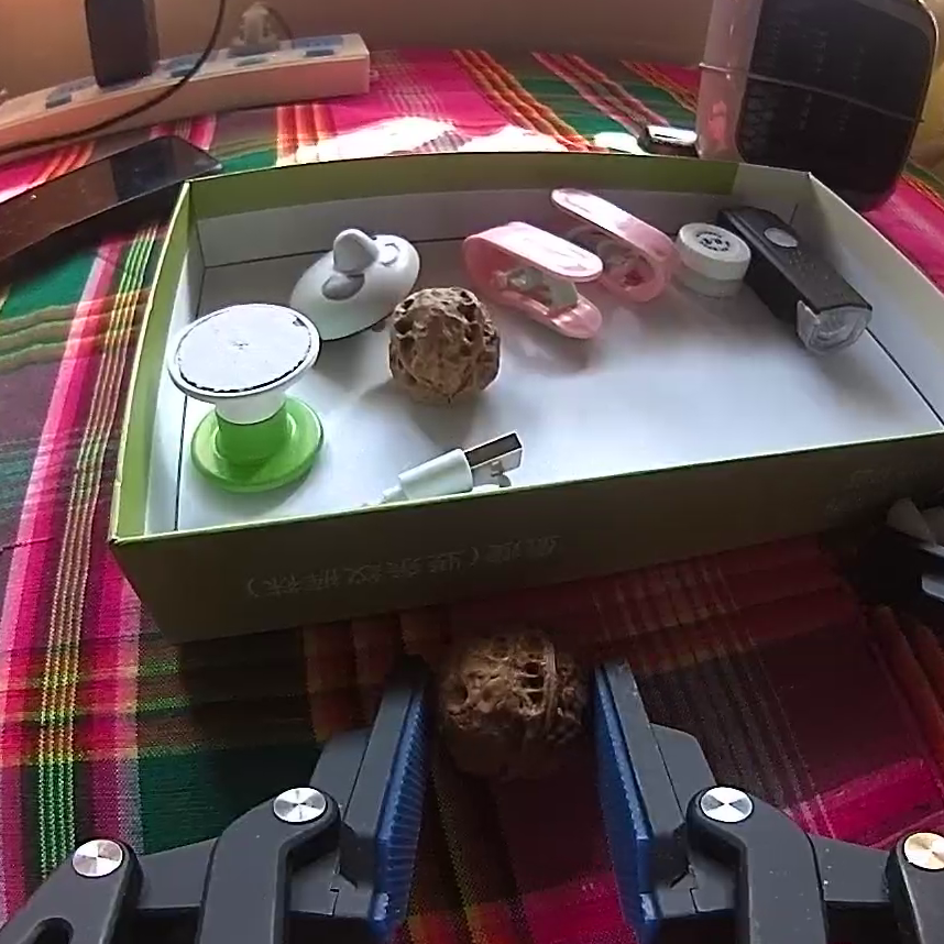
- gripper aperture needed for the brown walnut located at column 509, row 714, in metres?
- Roughly 0.025 m.
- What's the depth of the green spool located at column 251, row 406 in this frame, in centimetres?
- Around 13.8 cm.
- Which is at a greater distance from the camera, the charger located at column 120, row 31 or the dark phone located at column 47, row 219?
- The charger lies farther out.
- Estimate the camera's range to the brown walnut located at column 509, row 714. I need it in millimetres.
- The camera is 104 mm from the brown walnut located at column 509, row 714.
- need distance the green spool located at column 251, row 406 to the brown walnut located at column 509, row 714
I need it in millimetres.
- Roughly 85 mm in a straight line.
